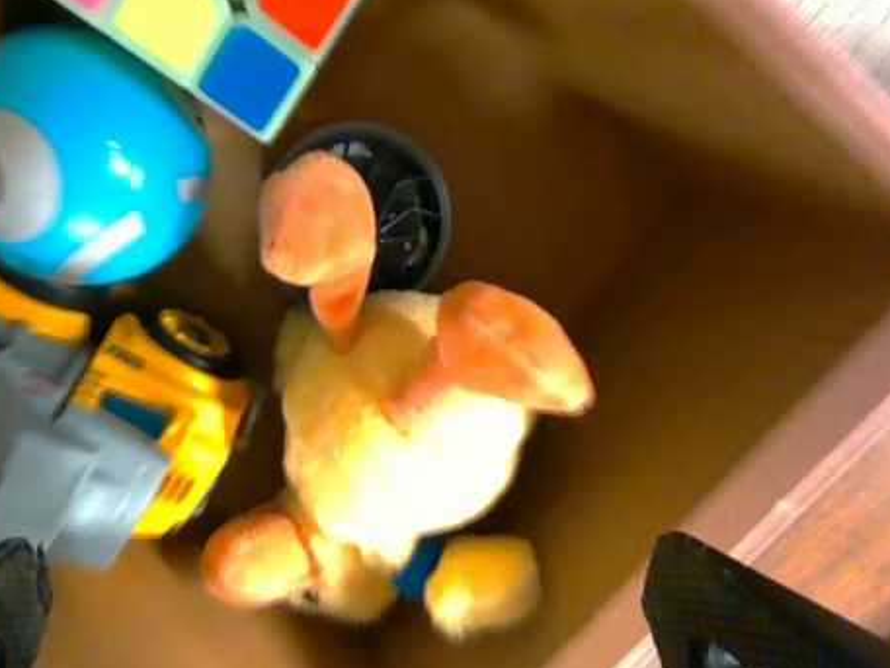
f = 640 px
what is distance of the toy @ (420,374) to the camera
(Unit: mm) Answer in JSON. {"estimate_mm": 146}
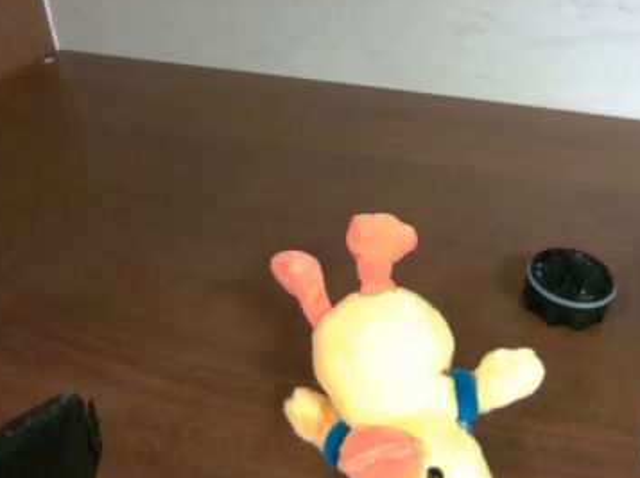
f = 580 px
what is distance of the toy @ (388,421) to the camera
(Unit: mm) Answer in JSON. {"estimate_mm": 239}
